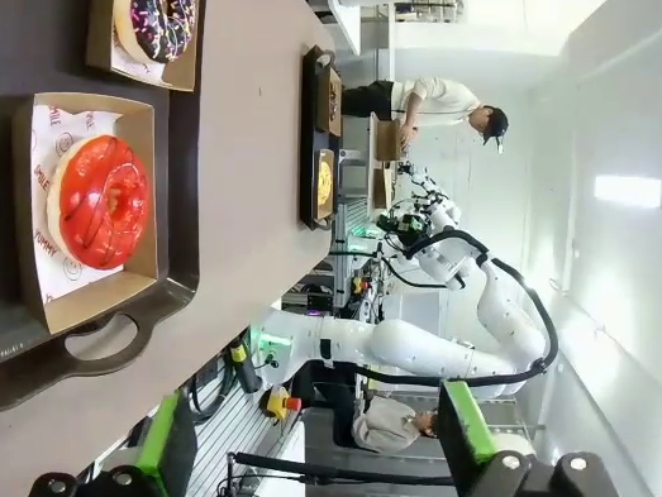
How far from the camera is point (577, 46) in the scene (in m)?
3.546

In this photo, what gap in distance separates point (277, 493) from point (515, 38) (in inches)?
170.49

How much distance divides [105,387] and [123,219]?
152 millimetres

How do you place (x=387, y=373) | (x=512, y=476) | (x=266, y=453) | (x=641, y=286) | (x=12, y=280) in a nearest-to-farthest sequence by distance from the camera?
(x=512, y=476)
(x=12, y=280)
(x=387, y=373)
(x=266, y=453)
(x=641, y=286)

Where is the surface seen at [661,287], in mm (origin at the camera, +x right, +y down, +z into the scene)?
(2121, 253, 2409)

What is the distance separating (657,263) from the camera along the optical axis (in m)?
2.468

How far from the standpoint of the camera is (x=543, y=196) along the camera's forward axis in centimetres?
451.3

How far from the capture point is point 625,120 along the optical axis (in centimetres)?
285.2

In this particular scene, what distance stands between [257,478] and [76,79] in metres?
0.999

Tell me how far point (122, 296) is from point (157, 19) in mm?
219

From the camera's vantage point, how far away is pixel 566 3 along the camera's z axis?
360.4cm

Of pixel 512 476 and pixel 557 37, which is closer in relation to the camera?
pixel 512 476

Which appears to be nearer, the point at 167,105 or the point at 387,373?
the point at 167,105

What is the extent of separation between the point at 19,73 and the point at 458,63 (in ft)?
14.908

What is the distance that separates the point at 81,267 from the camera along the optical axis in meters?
0.307

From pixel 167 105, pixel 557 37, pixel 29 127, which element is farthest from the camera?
pixel 557 37

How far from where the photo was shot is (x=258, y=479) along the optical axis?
1.021 m

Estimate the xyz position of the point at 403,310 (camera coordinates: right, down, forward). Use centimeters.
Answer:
(48.7, 41.8, 304.8)

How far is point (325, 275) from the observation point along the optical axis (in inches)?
113.16

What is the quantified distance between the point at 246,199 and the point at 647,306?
298.9cm

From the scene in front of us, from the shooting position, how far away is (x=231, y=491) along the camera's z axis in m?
0.857

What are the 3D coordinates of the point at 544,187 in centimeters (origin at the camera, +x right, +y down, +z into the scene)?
(227.1, -64.3, 449.0)

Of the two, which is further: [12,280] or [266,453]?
[266,453]
